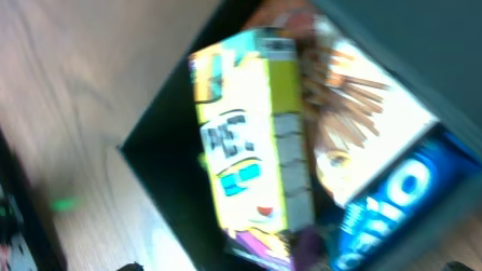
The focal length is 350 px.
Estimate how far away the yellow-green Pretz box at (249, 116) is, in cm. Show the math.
Actual size ≈ 14.7 cm
Edge pixels: (239, 34), (269, 268)
Size in the image = √((269 − 239)² + (268 − 34)²) = 236 px
Depth = focal length × actual size ÷ size in the image = 350 × 14.7 ÷ 236 = 21.8 cm
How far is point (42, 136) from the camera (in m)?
0.466
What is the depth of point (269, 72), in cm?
19.7
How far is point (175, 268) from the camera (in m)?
0.355
